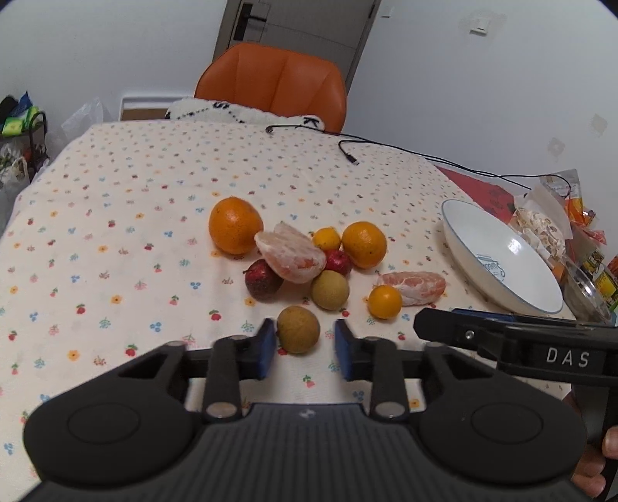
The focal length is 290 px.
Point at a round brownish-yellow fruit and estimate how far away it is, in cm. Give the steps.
Pixel: (297, 324)
Endpoints: (298, 306), (298, 353)
Apparent size = 353 − 306 = 47 px
Real size ≈ 2.7 cm
Depth = focal length × real size ÷ apparent size = 290 × 2.7 ÷ 47 = 16.7 cm
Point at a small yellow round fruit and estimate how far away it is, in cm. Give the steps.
Pixel: (385, 302)
Endpoints: (367, 301), (402, 301)
Apparent size = 402 − 367 = 35 px
Real size ≈ 2.5 cm
Depth = focal length × real size ÷ apparent size = 290 × 2.5 ÷ 35 = 20.7 cm
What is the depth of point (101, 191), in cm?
21.9
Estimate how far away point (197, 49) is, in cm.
116.2
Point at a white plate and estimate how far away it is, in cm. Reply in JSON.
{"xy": [503, 265], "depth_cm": 32.6}
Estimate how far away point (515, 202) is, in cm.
60.5
